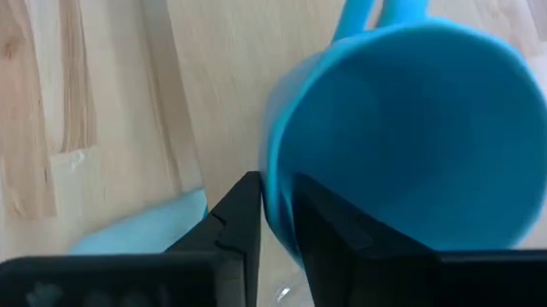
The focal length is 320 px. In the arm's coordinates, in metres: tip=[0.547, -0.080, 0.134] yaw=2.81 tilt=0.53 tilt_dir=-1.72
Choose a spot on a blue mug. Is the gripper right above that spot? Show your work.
Blue mug: at (408, 117)
Where the gripper would land: (283, 184)
Offset right in the picture ≈ 0.056 m
Offset up in the picture ≈ 0.029 m
Picture right, in the arm's axes = (cos(yaw), sin(yaw)) = (cos(2.81), sin(2.81)) = (-0.946, 0.326)
Picture up, in the arm's axes = (-sin(yaw), cos(yaw)) = (-0.326, -0.946)
Move = offset right × picture right + offset up × picture up = 0.056 × (-0.946, 0.326) + 0.029 × (-0.326, -0.946) = (-0.062, -0.009) m
New position = tip + move = (0.547, -0.080) + (-0.062, -0.009) = (0.485, -0.089) m
Length of the move = √((-0.062)² + (-0.009)²) = 0.063 m
Lined up (within 0.02 m)? 0.063 ≥ 0.02, so no
